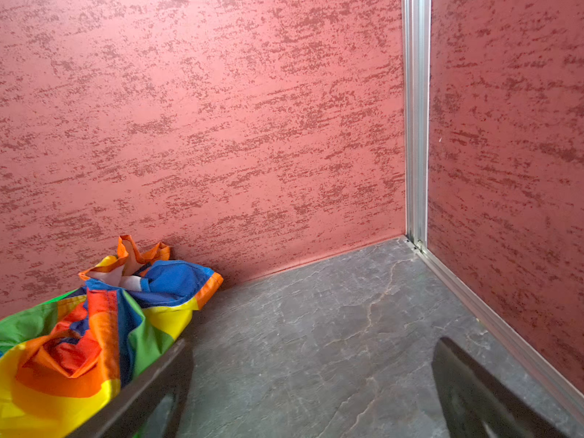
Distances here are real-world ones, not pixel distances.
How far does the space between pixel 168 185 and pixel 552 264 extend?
57.5 centimetres

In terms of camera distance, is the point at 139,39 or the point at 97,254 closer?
the point at 139,39

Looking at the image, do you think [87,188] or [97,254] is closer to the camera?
[87,188]

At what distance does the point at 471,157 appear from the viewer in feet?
1.175

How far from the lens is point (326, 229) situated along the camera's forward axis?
1.765 ft

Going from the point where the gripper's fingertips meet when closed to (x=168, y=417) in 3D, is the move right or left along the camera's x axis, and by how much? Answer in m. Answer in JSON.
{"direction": "left", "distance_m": 0.046}

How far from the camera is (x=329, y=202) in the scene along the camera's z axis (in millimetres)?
511

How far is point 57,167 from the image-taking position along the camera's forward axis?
426mm

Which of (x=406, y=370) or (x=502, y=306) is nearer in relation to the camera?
(x=406, y=370)

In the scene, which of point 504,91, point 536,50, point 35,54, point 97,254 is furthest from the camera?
point 97,254

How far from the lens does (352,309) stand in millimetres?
412

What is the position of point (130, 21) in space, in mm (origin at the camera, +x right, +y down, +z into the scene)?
(-226, -261, 357)

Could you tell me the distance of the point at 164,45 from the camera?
37.2cm

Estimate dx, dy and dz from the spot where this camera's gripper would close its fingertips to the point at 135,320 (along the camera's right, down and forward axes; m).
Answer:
(-0.188, 0.064, 0.211)

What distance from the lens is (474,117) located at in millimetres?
334

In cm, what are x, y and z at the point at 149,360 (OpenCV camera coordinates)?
(-15.8, 14.9, 29.2)

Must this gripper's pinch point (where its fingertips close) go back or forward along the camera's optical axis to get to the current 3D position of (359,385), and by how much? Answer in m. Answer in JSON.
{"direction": "forward", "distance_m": 0.216}

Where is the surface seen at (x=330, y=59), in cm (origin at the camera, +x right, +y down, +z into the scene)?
(6.7, -25.2, 40.5)

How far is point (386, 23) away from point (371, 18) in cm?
2.7

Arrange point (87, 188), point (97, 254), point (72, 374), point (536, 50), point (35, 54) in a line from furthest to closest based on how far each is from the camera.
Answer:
point (97, 254) → point (87, 188) → point (35, 54) → point (72, 374) → point (536, 50)

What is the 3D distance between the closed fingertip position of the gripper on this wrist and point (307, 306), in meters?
0.364

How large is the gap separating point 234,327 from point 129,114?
0.370m

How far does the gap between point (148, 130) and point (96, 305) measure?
261mm

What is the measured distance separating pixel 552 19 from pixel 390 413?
418mm

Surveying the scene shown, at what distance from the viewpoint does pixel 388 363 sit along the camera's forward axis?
323mm

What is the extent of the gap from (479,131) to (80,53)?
22.77 inches

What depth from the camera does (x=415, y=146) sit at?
1.525ft
